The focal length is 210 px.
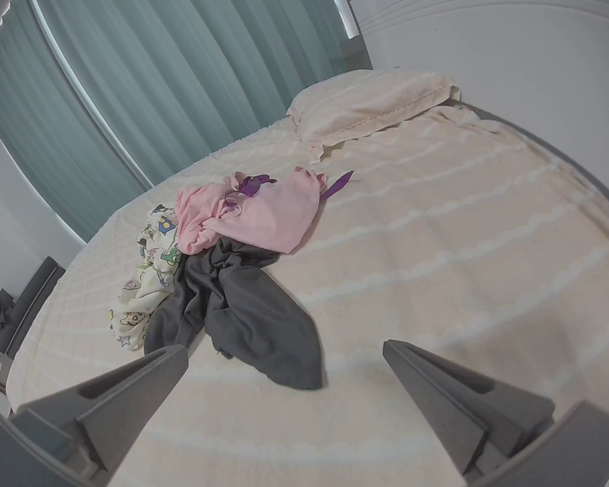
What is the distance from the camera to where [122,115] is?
108.3cm

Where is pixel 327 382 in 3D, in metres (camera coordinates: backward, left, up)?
(-0.174, -0.023, -0.124)

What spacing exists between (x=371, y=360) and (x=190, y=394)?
206 millimetres

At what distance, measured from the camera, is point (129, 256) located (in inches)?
21.38

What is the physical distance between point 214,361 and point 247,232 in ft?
0.587

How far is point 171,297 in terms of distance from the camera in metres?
0.289

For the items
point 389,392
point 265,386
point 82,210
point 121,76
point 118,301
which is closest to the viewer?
point 389,392

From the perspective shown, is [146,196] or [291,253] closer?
[291,253]

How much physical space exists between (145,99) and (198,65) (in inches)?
18.17

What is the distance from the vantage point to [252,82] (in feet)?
3.657

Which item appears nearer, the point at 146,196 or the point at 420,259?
the point at 420,259

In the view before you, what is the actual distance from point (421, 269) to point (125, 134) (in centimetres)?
197.7

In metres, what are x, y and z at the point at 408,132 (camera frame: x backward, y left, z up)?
(-0.427, -0.239, 0.246)

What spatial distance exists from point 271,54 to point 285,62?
0.100 metres

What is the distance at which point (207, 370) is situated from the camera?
21.5 cm

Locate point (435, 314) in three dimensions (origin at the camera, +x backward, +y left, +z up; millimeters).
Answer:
(-182, -124, -66)

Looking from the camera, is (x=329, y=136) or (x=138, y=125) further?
(x=138, y=125)

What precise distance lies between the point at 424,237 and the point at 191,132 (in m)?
1.606

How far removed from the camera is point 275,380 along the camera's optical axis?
0.185 metres

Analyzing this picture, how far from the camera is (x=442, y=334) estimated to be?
0.167 metres

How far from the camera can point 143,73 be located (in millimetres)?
927

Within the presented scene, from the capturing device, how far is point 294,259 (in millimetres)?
297

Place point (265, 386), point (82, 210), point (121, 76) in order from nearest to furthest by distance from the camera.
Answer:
point (265, 386) → point (121, 76) → point (82, 210)
